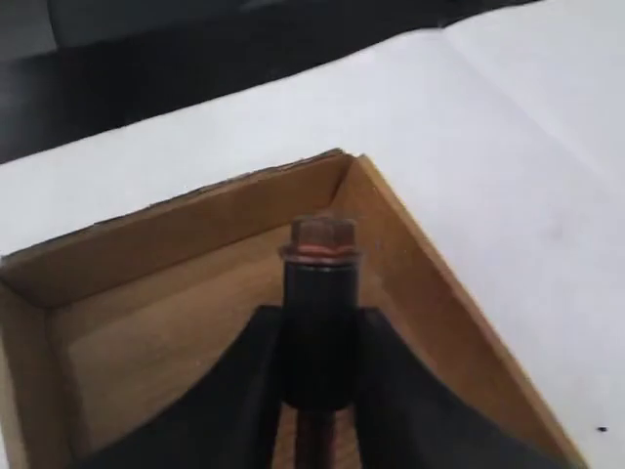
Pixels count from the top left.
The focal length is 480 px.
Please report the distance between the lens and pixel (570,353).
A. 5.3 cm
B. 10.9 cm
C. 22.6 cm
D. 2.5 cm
C
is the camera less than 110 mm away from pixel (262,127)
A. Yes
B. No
B
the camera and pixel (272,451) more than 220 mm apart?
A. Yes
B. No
B
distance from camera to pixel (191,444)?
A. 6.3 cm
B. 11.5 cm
A
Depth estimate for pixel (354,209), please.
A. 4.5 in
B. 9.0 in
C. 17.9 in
B
